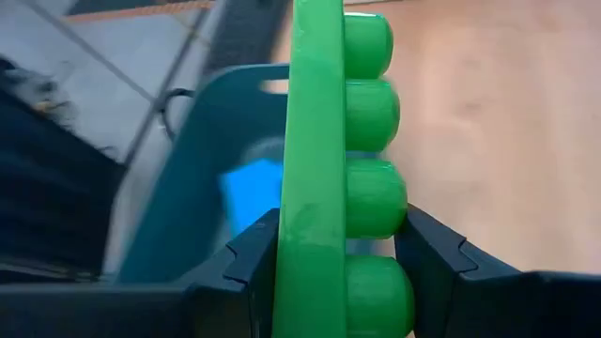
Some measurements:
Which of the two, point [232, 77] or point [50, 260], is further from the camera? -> point [50, 260]
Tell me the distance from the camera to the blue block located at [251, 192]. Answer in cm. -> 23.5
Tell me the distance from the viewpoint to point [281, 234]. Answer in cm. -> 7.7
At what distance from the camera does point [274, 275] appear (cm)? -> 8.2
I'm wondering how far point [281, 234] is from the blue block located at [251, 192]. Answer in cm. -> 16.1
